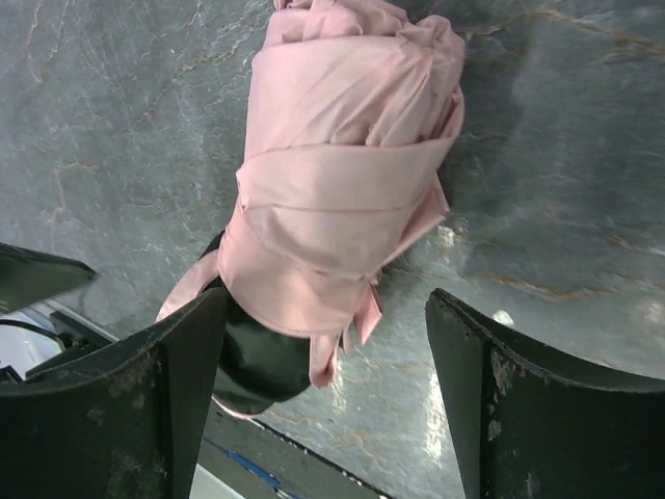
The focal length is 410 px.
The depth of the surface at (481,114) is 5.3 inches.
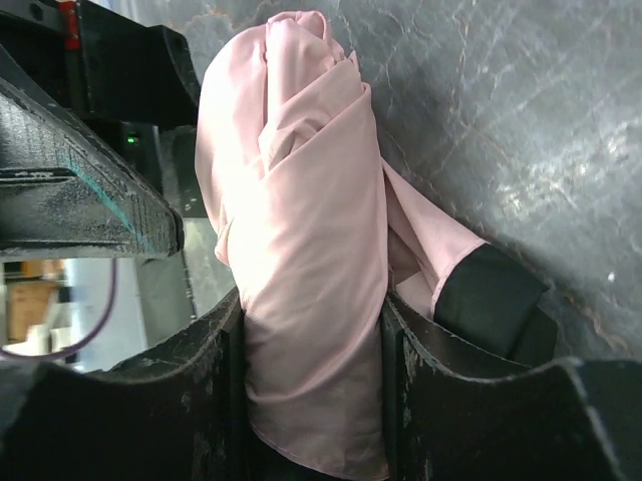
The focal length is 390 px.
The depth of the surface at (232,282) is 9.7 inches.
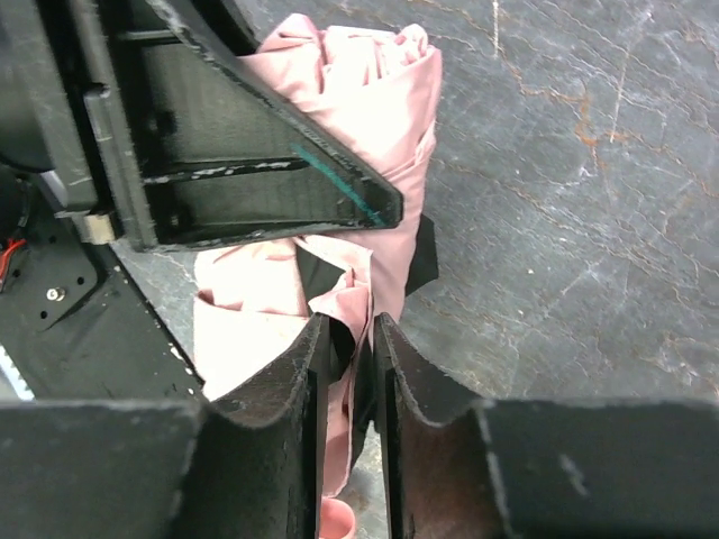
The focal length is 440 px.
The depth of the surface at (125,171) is 5.0 inches.
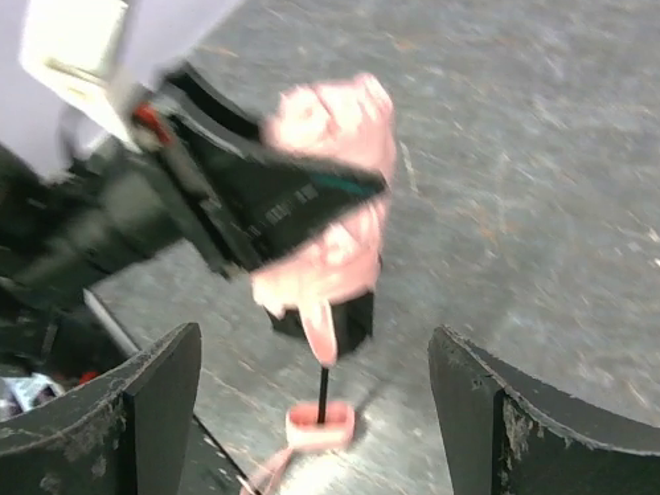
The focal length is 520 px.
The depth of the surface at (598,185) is 18.0 inches.
